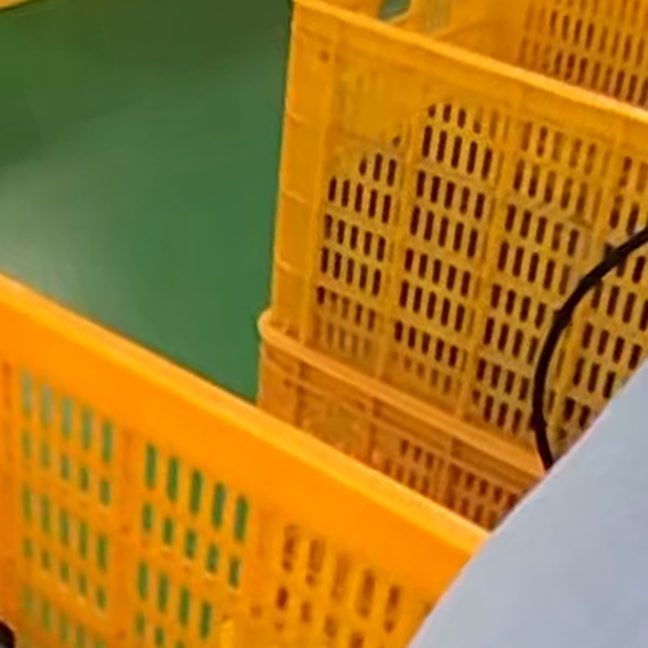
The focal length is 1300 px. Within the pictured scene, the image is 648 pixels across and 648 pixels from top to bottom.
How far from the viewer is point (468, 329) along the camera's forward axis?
49.76 inches

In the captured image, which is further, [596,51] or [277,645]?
[596,51]

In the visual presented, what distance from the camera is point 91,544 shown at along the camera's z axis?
2.559 feet

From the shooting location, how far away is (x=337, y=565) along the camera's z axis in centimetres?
65.2

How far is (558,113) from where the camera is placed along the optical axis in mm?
1089

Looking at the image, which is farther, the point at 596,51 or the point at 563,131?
the point at 596,51

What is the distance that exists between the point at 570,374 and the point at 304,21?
417mm

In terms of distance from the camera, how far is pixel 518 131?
113.1 centimetres

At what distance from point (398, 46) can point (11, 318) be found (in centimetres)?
56.7

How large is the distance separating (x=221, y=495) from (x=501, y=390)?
0.639 metres

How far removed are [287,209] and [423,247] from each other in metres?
0.162

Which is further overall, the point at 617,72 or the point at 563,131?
the point at 617,72

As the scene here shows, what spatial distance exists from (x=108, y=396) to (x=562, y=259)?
1.894 feet

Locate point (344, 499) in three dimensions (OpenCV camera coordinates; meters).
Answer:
(0.010, 0.084, 0.632)

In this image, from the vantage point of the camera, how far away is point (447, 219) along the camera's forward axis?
1228 mm

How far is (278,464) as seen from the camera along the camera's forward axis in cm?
64.7

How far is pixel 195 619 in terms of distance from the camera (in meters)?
0.743

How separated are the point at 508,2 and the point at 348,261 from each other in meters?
0.408

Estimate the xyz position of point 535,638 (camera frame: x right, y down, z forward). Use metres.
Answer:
(0.028, 0.041, 0.173)

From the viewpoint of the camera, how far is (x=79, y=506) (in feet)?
2.525

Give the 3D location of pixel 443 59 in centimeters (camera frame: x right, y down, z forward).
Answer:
(10.6, -23.4, 114.6)

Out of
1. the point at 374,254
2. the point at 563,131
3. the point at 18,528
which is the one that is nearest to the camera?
the point at 18,528

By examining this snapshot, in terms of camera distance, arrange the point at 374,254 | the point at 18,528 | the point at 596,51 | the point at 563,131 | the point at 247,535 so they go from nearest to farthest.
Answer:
the point at 247,535, the point at 18,528, the point at 563,131, the point at 374,254, the point at 596,51
